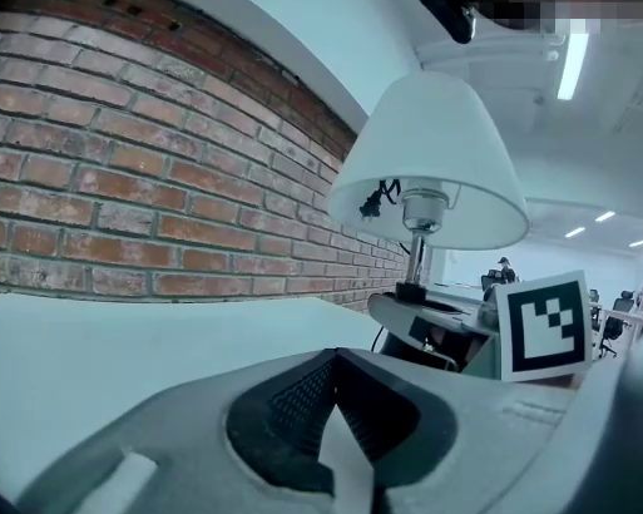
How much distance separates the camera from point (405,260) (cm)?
147.9 centimeters

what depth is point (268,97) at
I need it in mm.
444 millimeters

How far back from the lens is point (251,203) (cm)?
47.1 centimeters

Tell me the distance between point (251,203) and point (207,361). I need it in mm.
376 millimeters

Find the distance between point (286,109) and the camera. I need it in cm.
49.4 centimeters

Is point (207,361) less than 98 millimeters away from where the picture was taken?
no

